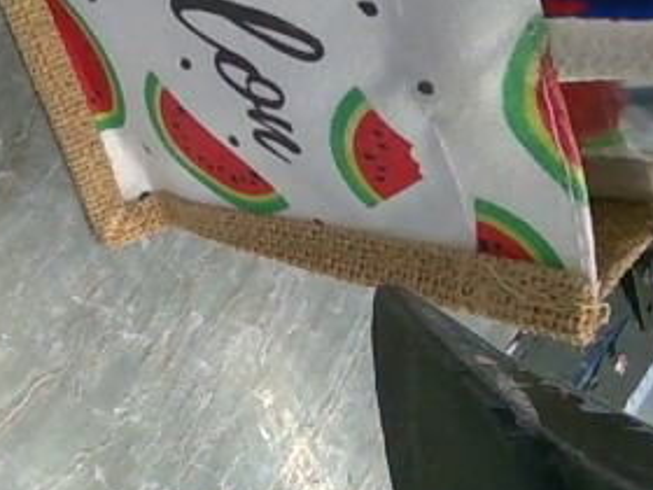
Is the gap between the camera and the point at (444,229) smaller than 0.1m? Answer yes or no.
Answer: no
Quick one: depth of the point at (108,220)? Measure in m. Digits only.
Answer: 0.268
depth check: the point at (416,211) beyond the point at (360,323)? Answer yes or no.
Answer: no
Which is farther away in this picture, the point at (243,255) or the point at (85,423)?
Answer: point at (243,255)
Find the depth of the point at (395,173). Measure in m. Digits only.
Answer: 0.193
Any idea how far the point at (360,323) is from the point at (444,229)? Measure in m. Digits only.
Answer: 0.185
